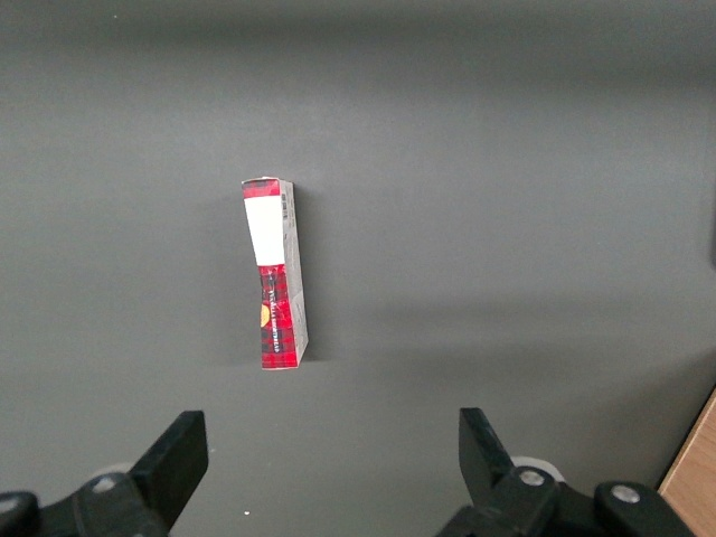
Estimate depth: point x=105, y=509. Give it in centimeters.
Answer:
roughly 8.8 cm
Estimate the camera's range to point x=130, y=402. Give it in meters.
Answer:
roughly 0.576 m
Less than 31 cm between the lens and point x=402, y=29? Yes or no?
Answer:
no
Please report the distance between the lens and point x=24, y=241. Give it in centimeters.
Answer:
roughly 53.4 cm
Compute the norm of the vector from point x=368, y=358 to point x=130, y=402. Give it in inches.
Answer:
roughly 12.7 in
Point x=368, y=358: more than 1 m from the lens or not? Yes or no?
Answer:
no
